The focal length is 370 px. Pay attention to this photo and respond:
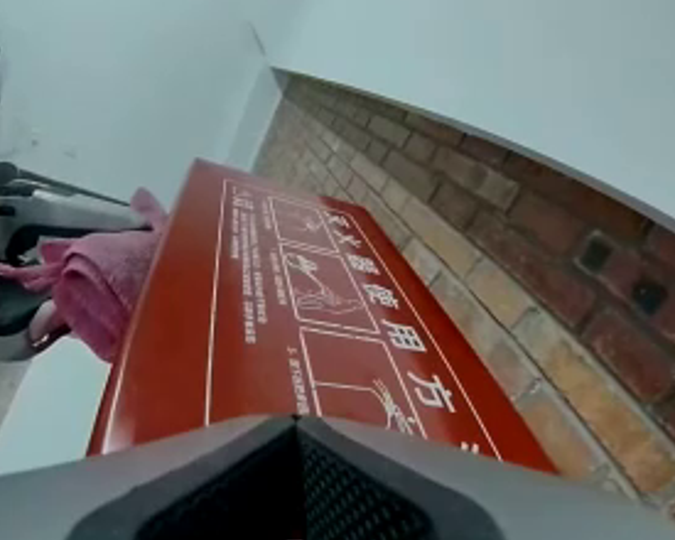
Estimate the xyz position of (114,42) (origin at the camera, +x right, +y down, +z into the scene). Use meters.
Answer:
(-1.486, -1.519, 1.954)

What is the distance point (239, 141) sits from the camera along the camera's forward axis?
2460 mm

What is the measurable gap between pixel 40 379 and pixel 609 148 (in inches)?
35.08

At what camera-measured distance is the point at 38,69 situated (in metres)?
1.865

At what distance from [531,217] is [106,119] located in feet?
8.898

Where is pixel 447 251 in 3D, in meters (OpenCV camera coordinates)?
(0.184, -0.029, 0.610)

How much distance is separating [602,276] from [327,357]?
36.5cm

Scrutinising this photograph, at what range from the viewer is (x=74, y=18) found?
1.792 metres

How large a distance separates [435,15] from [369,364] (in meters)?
0.608

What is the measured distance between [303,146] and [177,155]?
137.4cm

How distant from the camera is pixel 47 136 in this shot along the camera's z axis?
2100mm

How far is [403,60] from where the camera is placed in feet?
1.971

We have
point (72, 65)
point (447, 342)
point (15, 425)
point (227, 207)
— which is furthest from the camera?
point (72, 65)

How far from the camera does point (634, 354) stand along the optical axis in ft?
1.061

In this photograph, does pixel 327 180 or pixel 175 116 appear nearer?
pixel 327 180

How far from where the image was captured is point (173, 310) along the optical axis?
0.151 meters

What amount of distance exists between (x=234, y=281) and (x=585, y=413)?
1.264 ft

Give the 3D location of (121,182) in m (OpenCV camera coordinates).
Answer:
(-1.593, -0.629, 2.418)

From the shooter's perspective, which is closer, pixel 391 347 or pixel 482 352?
pixel 391 347

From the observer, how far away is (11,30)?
1673 millimetres

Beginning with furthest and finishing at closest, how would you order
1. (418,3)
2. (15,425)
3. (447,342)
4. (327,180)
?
(327,180)
(418,3)
(15,425)
(447,342)

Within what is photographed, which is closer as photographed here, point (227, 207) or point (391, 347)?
point (391, 347)

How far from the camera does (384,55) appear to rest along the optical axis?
67.7 centimetres
